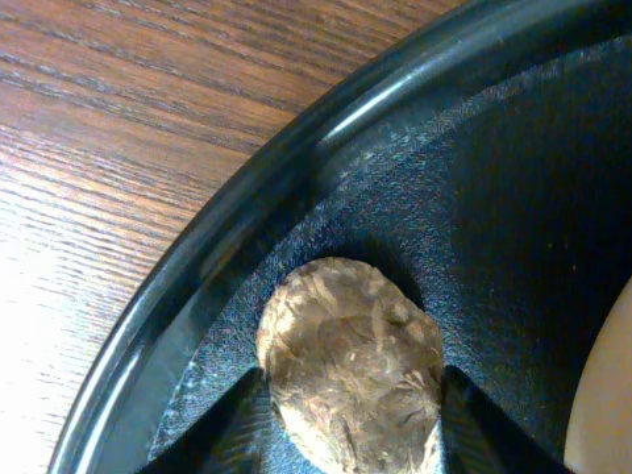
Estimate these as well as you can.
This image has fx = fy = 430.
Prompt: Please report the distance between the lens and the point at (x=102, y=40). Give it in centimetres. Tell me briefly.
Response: The range from the camera to the point at (x=102, y=40) is 9.8 cm.

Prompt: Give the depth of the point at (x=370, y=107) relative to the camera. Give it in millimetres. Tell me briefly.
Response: The point at (x=370, y=107) has a depth from the camera of 81 mm.

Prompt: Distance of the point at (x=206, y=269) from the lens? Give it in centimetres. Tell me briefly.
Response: In camera coordinates, the point at (x=206, y=269) has a depth of 9.0 cm.

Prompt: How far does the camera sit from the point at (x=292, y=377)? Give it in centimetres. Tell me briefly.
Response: Measured from the camera, the point at (x=292, y=377) is 9.2 cm away.

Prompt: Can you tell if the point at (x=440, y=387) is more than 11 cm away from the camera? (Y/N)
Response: N

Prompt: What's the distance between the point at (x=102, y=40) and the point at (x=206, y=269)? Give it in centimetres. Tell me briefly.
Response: The point at (x=102, y=40) and the point at (x=206, y=269) are 5.6 cm apart.

